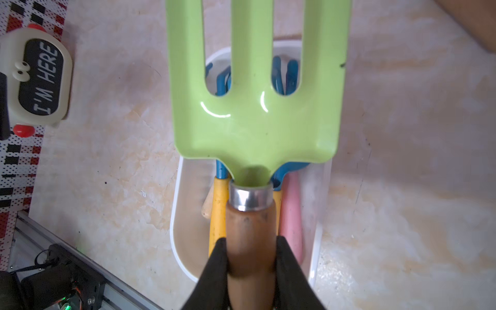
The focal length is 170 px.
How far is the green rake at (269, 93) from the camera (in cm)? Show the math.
True span ~ 7.1 cm
Opposite edges: (170, 93), (343, 93)
Span in pixels = 343 - 170 = 173 px
Depth = focal length * true span / span in pixels = 170 * 7.1 / 173 = 7.0 cm
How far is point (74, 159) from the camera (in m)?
0.410
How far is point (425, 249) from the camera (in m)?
0.171
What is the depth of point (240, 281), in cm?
7.1
